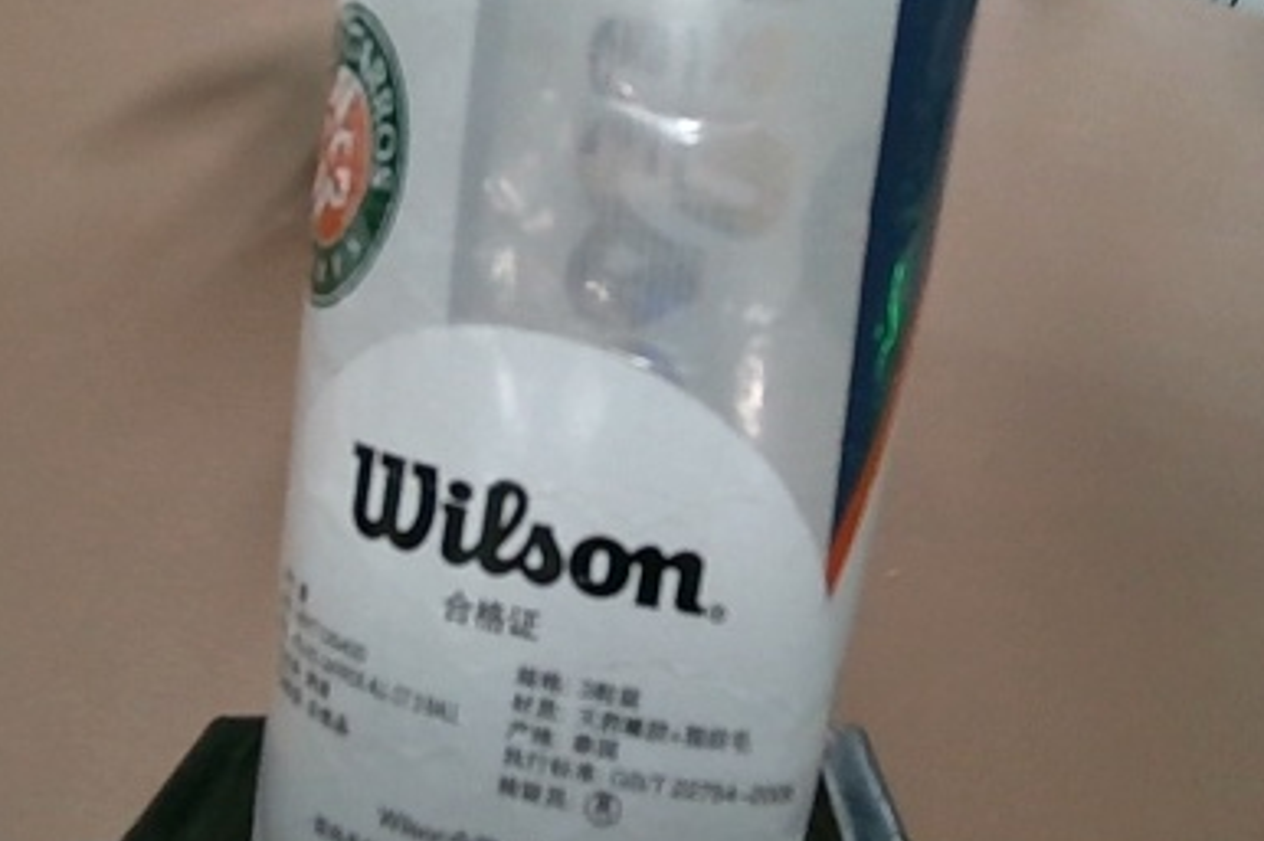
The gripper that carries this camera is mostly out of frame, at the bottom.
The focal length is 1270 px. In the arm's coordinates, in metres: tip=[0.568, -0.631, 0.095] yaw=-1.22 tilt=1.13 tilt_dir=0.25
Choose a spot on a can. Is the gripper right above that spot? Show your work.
Can: pixel (607, 400)
Where the gripper would land: (536, 827)
Offset right in the image: about -0.005 m (measured parallel to the ground, though from here the point appears right of the landing spot)
Offset up in the image: about -0.017 m (measured parallel to the ground, though from here the point appears above the landing spot)
Image right, in the arm's axes = (cos(yaw), sin(yaw)) = (cos(-1.22), sin(-1.22)) = (0.344, -0.939)
Image up, in the arm's axes = (-sin(yaw), cos(yaw)) = (0.939, 0.344)
Move = offset right * image right + offset up * image up = -0.005 * (0.344, -0.939) + (-0.017) * (0.939, 0.344) = (-0.018, -0.001) m
Goal = tip + move = (0.568, -0.631) + (-0.018, -0.001) = (0.550, -0.632) m
Length of the move = sqrt((-0.018)^2 + (-0.001)^2) = 0.018 m
Lined up (within 0.02 m)? 0.018 < 0.02, so yes
